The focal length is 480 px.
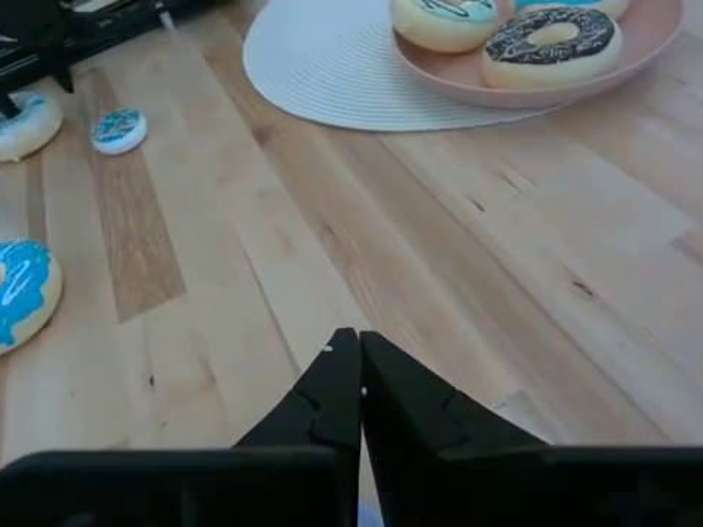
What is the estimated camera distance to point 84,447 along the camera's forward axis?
237 millimetres

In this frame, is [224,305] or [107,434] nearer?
[107,434]

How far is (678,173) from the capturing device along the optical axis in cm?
28.4

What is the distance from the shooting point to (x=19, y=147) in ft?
1.326

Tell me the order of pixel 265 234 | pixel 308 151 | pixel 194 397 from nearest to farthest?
1. pixel 194 397
2. pixel 265 234
3. pixel 308 151

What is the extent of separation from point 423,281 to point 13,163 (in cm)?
39.6

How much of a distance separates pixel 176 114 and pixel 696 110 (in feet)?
1.260

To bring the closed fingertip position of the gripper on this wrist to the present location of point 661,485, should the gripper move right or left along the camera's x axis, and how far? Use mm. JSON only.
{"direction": "right", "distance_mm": 22}

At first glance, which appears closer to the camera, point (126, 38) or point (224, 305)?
point (224, 305)

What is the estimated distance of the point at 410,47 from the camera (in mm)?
374

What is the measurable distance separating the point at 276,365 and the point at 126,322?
105 millimetres

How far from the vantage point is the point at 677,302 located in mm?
237

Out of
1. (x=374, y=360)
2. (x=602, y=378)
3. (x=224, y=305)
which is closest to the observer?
(x=374, y=360)

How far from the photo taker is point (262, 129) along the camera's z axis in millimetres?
379

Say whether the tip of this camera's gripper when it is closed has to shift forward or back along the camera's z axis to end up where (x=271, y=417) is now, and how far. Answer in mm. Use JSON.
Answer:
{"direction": "back", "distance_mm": 44}

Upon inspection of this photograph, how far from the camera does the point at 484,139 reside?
1.074ft

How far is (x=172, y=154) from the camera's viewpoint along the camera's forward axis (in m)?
0.380

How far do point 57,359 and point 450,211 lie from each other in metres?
0.254

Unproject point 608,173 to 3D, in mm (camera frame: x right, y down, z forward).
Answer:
(150, -53, 292)

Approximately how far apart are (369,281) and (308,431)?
21.1 centimetres

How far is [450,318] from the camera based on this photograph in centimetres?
25.1

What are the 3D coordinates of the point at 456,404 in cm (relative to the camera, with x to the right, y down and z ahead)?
(1.5, 2.1, 7.1)

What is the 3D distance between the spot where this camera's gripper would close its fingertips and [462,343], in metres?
0.143

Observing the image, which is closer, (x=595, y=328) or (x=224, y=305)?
(x=595, y=328)

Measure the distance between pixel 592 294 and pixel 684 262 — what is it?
0.048 meters

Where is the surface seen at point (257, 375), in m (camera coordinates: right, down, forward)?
(-0.050, 0.059, 0.247)

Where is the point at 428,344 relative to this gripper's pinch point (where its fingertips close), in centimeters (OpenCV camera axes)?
(3.7, 2.2, 13.4)
